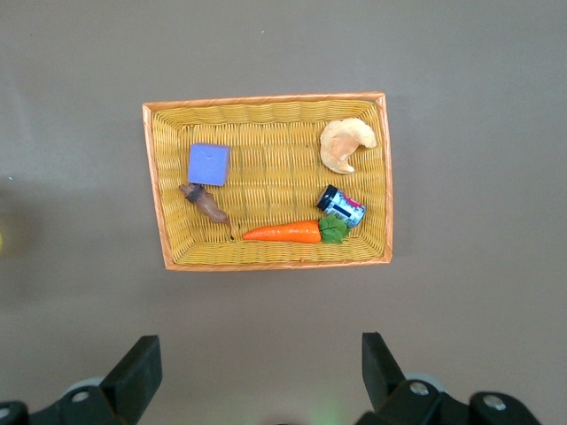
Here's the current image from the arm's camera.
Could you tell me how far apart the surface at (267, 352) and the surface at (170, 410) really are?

23.4 cm

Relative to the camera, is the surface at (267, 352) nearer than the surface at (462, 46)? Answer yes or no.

no

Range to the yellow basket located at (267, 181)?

58.7 cm

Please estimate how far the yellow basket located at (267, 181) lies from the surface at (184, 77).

22.2 cm

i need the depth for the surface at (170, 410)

67.5 cm

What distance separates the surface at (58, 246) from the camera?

62.6 cm

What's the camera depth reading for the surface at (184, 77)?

56.8 cm

